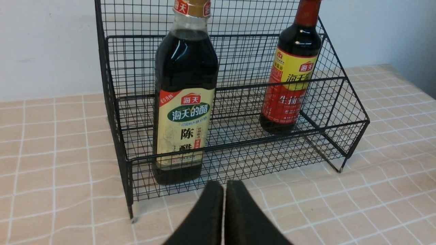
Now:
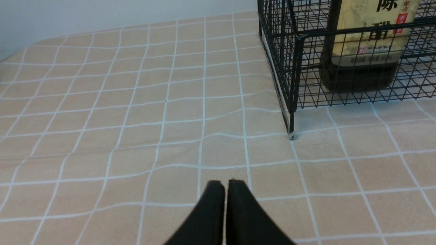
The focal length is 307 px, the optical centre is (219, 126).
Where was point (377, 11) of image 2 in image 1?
[181, 139]
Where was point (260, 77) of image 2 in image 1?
[108, 163]
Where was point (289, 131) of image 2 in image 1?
[130, 217]
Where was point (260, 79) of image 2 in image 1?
[107, 165]
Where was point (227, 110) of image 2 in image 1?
[77, 200]
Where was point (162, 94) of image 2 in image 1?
[10, 187]
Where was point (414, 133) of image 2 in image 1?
hidden
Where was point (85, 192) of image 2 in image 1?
out of view
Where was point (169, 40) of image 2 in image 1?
[16, 122]
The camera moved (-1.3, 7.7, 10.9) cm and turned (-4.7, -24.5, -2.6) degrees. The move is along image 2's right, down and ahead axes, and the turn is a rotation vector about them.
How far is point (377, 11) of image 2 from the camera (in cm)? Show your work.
Match in image 1: (181, 139)
Lens distortion: small
Corrected for the turn = (181, 139) rotated by (4.7, 24.5, 2.6) degrees = (316, 115)
Disparity in y = 115 - 11 = 104 px
Pixels from centre = 115 - 126 = -11 px
Depth = (focal length × move down - pixels from centre × move ahead) / disparity = (307 × 7.7 - (-11) × 10.9) / 104 = (2363.9 - (-119.9)) / 104 = 2483.8 / 104 = 23.9 cm
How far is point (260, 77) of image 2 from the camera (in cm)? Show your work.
Match in image 1: (108, 163)
Lens distortion: small
Corrected for the turn = (108, 163) rotated by (4.7, 24.5, 2.6) degrees = (243, 134)
Disparity in y = 134 - 77 = 57 px
Pixels from centre = 134 - 126 = 8 px
Depth = (focal length × move down - pixels from centre × move ahead) / disparity = (307 × 7.7 - 8 × 10.9) / 57 = (2363.9 - 87.2) / 57 = 2276.7 / 57 = 39.9 cm
